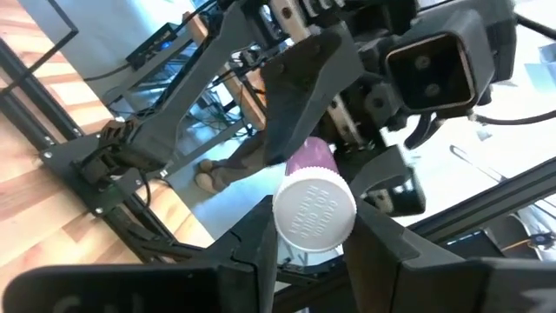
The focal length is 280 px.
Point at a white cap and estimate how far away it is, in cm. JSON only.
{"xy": [314, 201], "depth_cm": 8.4}
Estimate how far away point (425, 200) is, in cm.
20.1
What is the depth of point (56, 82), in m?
0.517
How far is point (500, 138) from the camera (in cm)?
329.0
